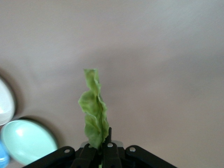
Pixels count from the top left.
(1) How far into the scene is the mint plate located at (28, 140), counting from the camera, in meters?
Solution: Approx. 0.452 meters.
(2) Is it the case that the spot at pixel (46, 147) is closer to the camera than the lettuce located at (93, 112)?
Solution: No.
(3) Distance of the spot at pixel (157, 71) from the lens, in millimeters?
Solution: Approx. 309 millimeters.
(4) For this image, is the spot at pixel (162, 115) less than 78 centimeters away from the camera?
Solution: Yes.
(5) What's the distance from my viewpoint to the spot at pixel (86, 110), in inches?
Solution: Approx. 4.7 inches.
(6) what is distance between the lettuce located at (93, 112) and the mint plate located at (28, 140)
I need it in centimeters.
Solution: Approx. 46.1 centimeters.
